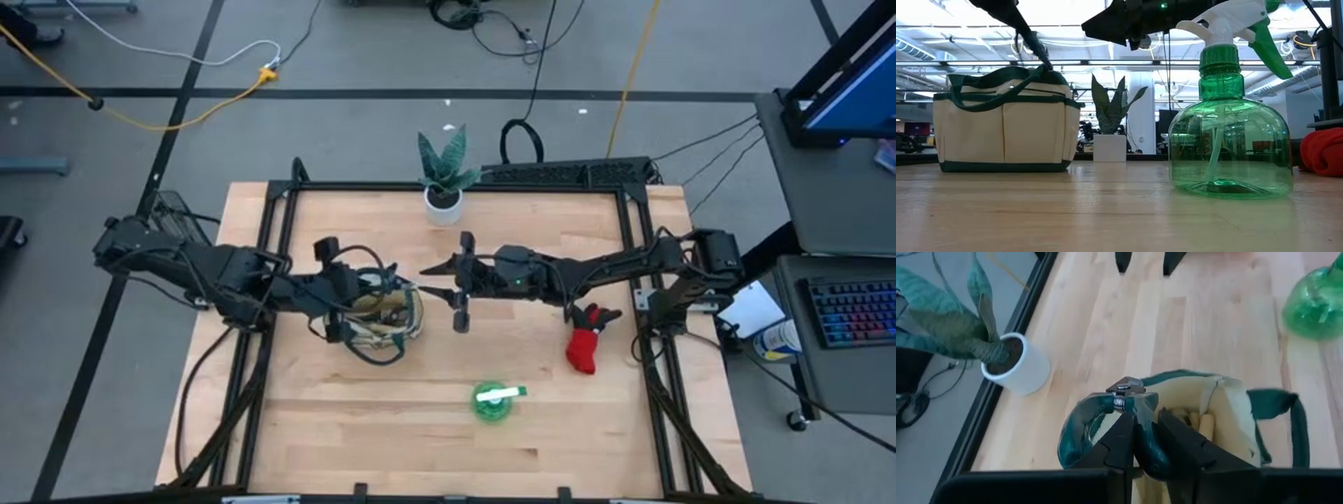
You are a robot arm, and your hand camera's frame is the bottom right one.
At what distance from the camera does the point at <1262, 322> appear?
35.0 cm
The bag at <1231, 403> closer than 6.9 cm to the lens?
No
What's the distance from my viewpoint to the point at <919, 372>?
194.1 cm
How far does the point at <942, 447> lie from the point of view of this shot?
154.7 cm
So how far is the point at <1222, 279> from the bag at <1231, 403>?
32.6 cm
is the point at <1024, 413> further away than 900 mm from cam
No
